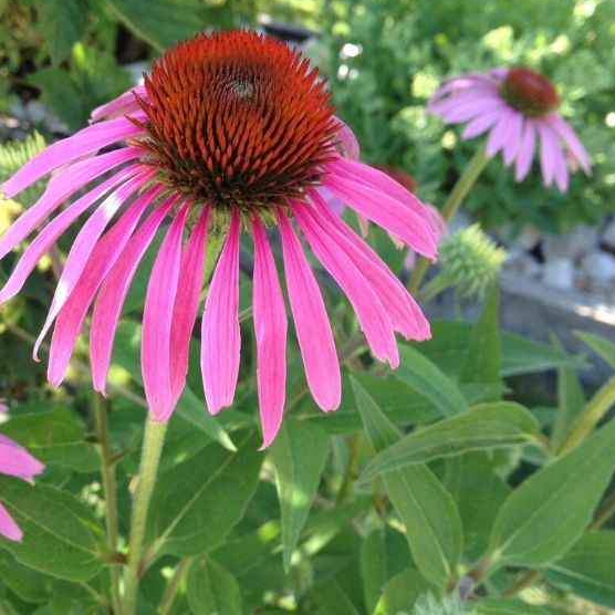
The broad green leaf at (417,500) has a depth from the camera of 0.286 meters.
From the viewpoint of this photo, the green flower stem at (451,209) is 0.386 meters away.
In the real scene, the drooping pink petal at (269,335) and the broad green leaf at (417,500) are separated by 0.080 meters, point to point.
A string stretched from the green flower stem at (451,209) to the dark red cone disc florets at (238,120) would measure 0.156 meters.
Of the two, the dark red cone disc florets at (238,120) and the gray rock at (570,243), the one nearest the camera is the dark red cone disc florets.
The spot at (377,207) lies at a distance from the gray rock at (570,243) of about 0.660 meters.
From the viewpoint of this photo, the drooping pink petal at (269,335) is 0.228 meters away.
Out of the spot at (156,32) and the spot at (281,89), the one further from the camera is the spot at (156,32).
